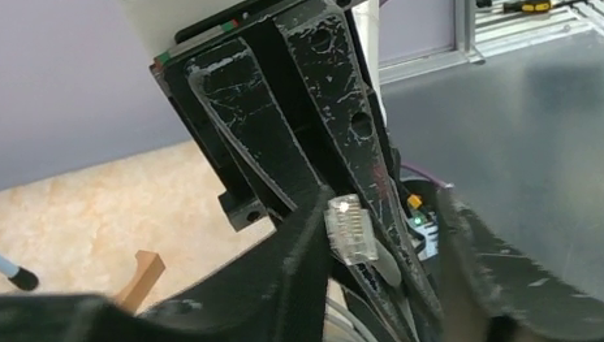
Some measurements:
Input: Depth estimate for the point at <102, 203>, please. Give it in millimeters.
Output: 757 millimeters
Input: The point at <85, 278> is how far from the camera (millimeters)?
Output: 667 millimeters
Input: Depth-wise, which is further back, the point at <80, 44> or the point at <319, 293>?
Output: the point at <80, 44>
